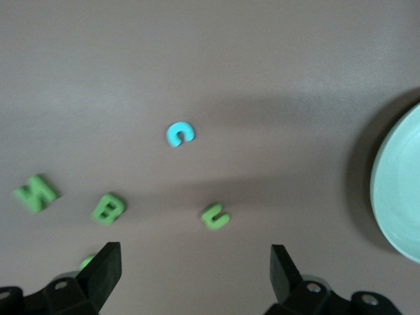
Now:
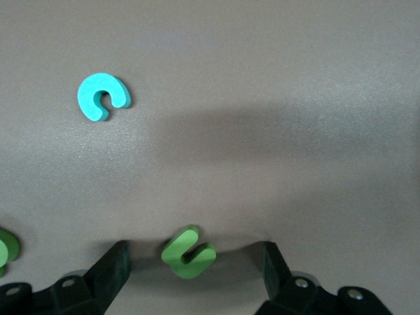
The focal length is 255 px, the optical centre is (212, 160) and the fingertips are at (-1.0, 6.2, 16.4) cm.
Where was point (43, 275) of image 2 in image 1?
[135, 222]
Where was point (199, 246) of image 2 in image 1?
[220, 214]
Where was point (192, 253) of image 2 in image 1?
[217, 218]
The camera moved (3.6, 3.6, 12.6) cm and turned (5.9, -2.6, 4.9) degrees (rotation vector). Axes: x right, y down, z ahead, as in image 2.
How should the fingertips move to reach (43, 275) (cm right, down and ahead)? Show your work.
Match in image 1: (135, 222)
Lens distortion: small
With the camera's turn undone = (135, 222) rotated by (-5.9, 2.6, -4.9) degrees = (152, 256)
Shift in x = 152 - 43 = 109 px
Pixels from centre = 152 - 212 = -60 px
Depth = (focal length * move right - pixels from centre * move ahead) / shift = (255 * 3.6 - (-60) * 12.6) / 109 = (918 - (-756)) / 109 = 1674 / 109 = 15.4 cm
Right of the camera = (x - centre x) * depth / focal length = (43 - 212) * 15.4 / 255 = -10.2 cm
Down from the camera = (y - centre y) * depth / focal length = (275 - 160) * 15.4 / 255 = 6.9 cm
From the fingertips = (right, down, depth) - fingertips = (-10.2, 6.9, 15.4) - (-1.0, 6.2, 16.4) = (-9.2, 0.7, -1.0) cm
Is that point where the fingertips would close? no
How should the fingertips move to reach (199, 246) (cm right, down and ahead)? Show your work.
Match in image 1: (220, 214)
Lens distortion: small
With the camera's turn undone = (220, 214) rotated by (-5.9, 2.6, -4.9) degrees = (238, 241)
Shift in x = 238 - 199 = 39 px
Pixels from centre = 238 - 212 = 26 px
Depth = (focal length * move right - pixels from centre * move ahead) / shift = (255 * 3.6 - 26 * 12.6) / 39 = (918 - 327.6) / 39 = 590.4 / 39 = 15.1 cm
Right of the camera = (x - centre x) * depth / focal length = (199 - 212) * 15.1 / 255 = -0.8 cm
Down from the camera = (y - centre y) * depth / focal length = (246 - 160) * 15.1 / 255 = 5.1 cm
From the fingertips = (right, down, depth) - fingertips = (-0.8, 5.1, 15.1) - (-1.0, 6.2, 16.4) = (0.2, -1.1, -1.3) cm
Is that point where the fingertips would close? maybe
